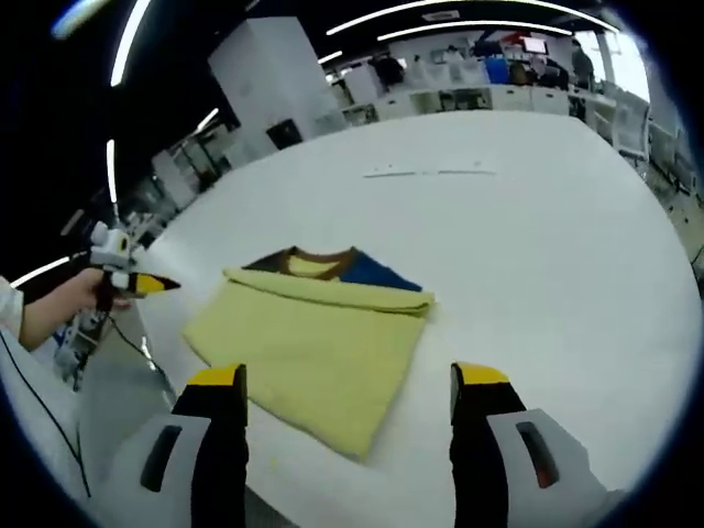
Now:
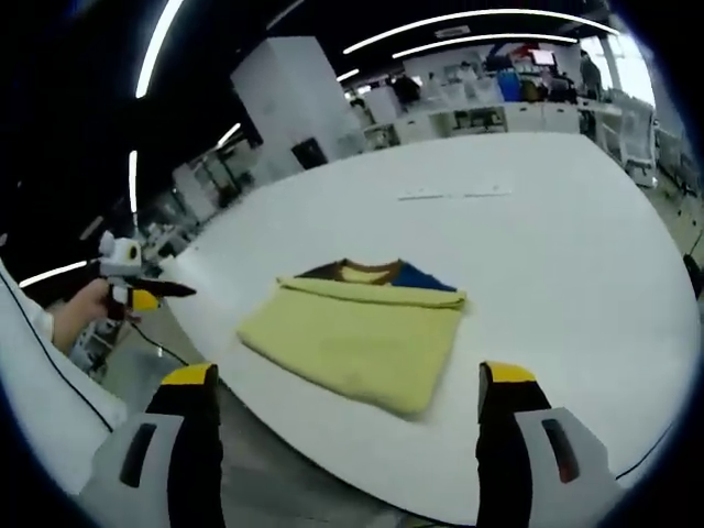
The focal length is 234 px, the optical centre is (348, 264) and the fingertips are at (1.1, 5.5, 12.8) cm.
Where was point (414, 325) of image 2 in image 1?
[363, 334]
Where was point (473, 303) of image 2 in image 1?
[440, 306]
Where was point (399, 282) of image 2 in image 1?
[350, 277]
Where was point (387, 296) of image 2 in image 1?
[334, 295]
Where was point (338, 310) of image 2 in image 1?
[284, 311]
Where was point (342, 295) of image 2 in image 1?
[287, 292]
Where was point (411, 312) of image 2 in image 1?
[364, 317]
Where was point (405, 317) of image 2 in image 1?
[356, 322]
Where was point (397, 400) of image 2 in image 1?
[337, 431]
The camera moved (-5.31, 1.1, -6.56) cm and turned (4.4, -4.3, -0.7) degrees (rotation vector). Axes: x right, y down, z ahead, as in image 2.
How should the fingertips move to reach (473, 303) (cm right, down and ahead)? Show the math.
Same point in image 1: (440, 306)
Lens distortion: significant, but it mostly cancels in the depth
Without the rotation = (440, 306) rotated by (-4.4, 4.3, 0.7) degrees = (462, 328)
Disparity in y = 328 - 303 = 25 px
Pixels from centre = 328 - 264 = 64 px
Depth = (focal length · move down - pixels from centre · move ahead) / disparity = (234 · 1.1 - 64 · (-6.56)) / 25 = (257.4 - (-419.84)) / 25 = 677.24 / 25 = 27.1 cm
Right of the camera ≈ 16.3 cm
Down from the camera ≈ 5.0 cm
Offset = (right, down, depth) - fingertips = (16.3, 5.0, 27.1) - (1.1, 5.5, 12.8) = (15.2, -0.5, 14.3) cm
Between the fingers? no
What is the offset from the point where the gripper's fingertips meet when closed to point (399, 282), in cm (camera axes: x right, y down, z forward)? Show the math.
Same point in image 1: (350, 277)
Lens distortion: small
Without the rotation = (350, 277) rotated by (-4.4, 4.3, 0.7) degrees = (367, 295)
Disparity in x = 367 - 399 = -32 px
Pixels from centre = 367 - 348 = 19 px
Depth = (focal length · move right - pixels from centre · move ahead) / disparity = (234 · (-5.31) - 19 · (-6.56)) / (-32) = (-1242.54 - (-124.64)) / (-32) = -1117.9 / (-32) = 34.9 cm
Right of the camera ≈ 7.9 cm
Down from the camera ≈ 2.6 cm
Offset = (right, down, depth) - fingertips = (7.9, 2.6, 34.9) - (1.1, 5.5, 12.8) = (6.8, -2.9, 22.1) cm
Between the fingers? no
